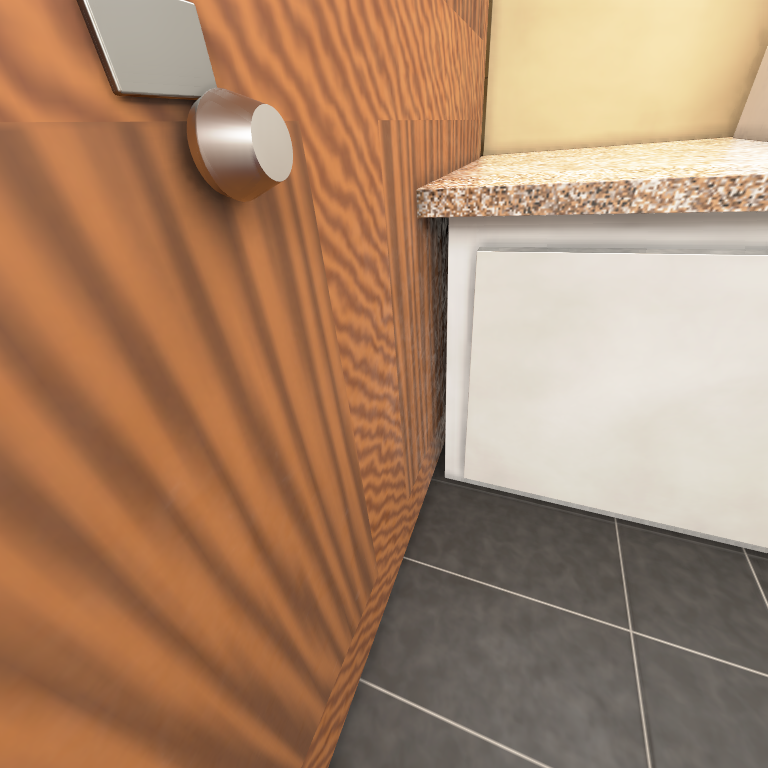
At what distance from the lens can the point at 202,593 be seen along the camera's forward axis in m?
0.322

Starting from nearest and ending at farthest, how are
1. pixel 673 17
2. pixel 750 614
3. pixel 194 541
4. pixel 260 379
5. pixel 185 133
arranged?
pixel 185 133, pixel 194 541, pixel 260 379, pixel 750 614, pixel 673 17

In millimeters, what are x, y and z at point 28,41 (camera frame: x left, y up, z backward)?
(166, 160, -169)

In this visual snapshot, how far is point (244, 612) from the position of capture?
38.3 cm

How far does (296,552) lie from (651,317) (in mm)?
781

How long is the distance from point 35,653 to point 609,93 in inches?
66.32

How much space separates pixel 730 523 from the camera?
0.915 metres

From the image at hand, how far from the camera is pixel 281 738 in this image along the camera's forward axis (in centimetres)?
50.0

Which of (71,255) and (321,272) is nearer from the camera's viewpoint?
(71,255)

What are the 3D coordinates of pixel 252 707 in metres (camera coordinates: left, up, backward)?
(0.154, -0.378, -0.423)

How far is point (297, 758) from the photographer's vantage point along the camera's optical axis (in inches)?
21.97

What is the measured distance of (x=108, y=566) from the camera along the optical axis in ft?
0.787

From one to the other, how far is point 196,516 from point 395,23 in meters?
0.680

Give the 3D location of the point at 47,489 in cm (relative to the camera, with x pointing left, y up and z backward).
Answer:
(18.7, -5.9, -20.2)

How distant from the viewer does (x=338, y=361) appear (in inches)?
19.63

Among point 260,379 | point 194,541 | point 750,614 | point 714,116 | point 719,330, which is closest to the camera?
point 194,541

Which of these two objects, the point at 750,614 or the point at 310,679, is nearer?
the point at 310,679

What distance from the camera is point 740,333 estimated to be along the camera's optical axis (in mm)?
685

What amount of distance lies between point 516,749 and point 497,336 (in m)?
0.839

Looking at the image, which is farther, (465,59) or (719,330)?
(465,59)

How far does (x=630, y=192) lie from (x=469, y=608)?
95.2 centimetres

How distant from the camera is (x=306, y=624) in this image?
52.2cm

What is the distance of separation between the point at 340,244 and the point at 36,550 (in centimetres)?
39.8
